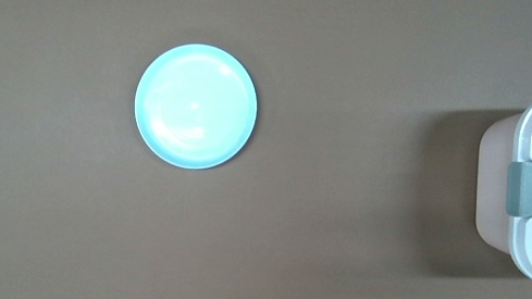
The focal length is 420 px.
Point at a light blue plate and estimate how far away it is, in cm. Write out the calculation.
Location: (196, 103)
Opposite edges: (195, 45), (195, 169)
Span in pixels = 169 - 45 = 124 px
True span: about 18.6 cm
Depth = focal length * true span / span in pixels = 420 * 18.6 / 124 = 63.0 cm
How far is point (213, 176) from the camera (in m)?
0.662
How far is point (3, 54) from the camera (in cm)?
66.0
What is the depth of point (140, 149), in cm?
66.4
